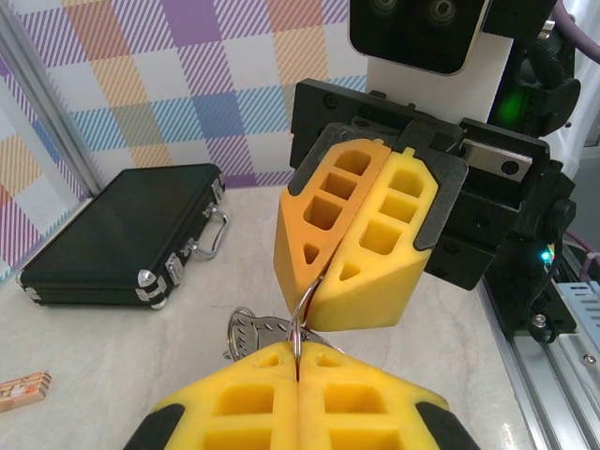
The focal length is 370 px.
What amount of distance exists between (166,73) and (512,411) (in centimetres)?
72.2

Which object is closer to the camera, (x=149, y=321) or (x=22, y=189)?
(x=149, y=321)

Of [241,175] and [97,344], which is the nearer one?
[97,344]

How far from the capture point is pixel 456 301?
0.431 meters

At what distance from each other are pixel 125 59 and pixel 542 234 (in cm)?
71.7

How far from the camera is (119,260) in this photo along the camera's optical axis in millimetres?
487

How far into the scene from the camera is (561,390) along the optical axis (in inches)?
13.28

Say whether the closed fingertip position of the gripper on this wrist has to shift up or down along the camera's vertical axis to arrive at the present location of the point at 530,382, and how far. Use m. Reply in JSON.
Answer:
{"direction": "down", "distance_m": 0.112}

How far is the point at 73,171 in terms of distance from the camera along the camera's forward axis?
2.620 ft

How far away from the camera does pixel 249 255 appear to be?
556 millimetres

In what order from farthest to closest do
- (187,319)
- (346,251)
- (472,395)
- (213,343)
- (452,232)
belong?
(187,319) > (213,343) > (472,395) > (452,232) > (346,251)

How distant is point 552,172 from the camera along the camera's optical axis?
33.7cm

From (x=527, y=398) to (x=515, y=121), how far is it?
0.256m

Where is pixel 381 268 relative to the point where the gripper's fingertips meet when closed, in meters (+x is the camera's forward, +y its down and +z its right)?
(0.012, -0.023, 0.024)

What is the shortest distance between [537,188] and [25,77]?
0.843 metres

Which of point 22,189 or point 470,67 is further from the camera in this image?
point 22,189

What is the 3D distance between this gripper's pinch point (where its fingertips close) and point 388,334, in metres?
0.345

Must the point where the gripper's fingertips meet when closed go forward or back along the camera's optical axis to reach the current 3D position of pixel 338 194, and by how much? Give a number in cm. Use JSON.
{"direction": "forward", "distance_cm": 3.4}

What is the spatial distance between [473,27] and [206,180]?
1.855 ft

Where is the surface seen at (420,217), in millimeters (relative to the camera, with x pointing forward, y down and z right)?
(114, -3, 39)

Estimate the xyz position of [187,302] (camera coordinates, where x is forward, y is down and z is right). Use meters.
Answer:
(0.496, 0.103, -0.144)

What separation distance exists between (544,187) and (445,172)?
0.944 feet

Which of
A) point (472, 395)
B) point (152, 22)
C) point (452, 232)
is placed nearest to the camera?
point (452, 232)

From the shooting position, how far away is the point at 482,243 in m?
0.156

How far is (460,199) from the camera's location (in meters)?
0.151

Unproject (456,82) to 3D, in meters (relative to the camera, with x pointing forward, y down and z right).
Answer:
(0.139, -0.054, 0.061)

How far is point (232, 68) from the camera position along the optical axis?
0.666 m
